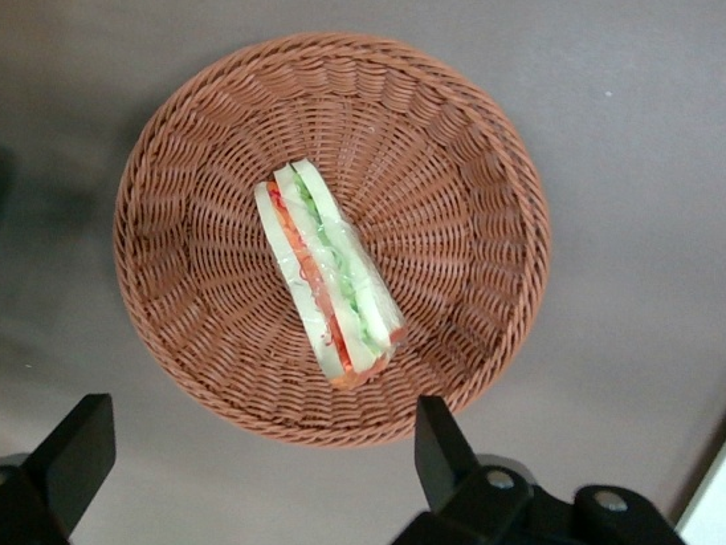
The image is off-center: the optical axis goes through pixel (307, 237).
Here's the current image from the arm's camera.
1. Compute the position of the sandwich relative to the camera in centimeters. Axis convention: x right, y down, z forward.
[1.2, 2.2, 30.8]
